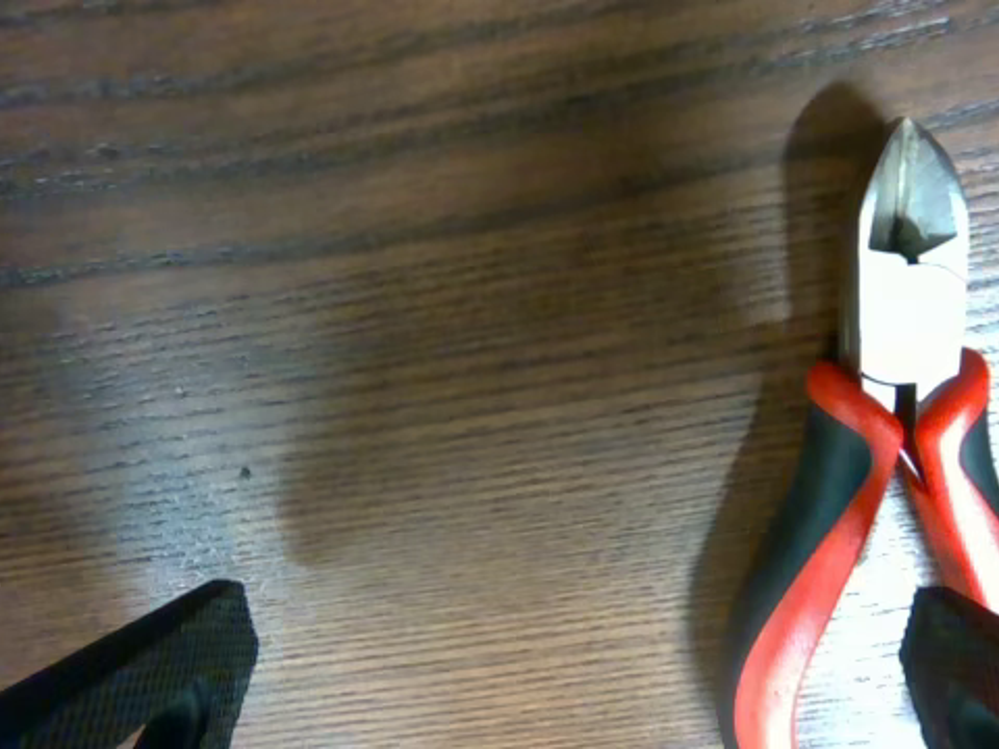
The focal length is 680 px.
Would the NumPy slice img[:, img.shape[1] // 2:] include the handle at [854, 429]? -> Yes.
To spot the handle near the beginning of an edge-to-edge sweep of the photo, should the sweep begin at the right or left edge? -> Right.
